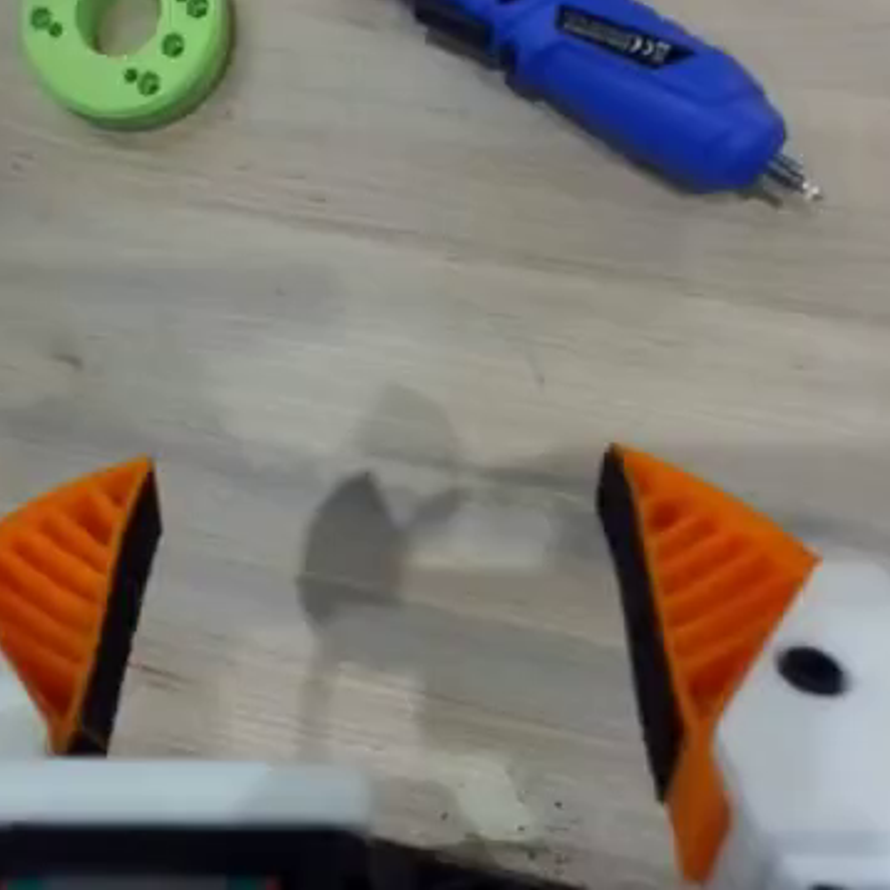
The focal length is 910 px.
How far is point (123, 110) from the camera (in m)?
0.387
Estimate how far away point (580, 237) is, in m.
0.381
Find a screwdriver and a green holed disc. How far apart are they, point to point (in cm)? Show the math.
Screwdriver: pixel (657, 93), depth ≈ 34.1 cm
Green holed disc: pixel (137, 90), depth ≈ 38.6 cm
Gap in the image plane ≈ 20.6 cm
Depth gap = 38.6 − 34.1 = 4.5 cm
Distance = √(gap in the image plane² + depth gap²) = √(20.6² + 4.5²) = 21.1 cm
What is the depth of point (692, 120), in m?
0.338
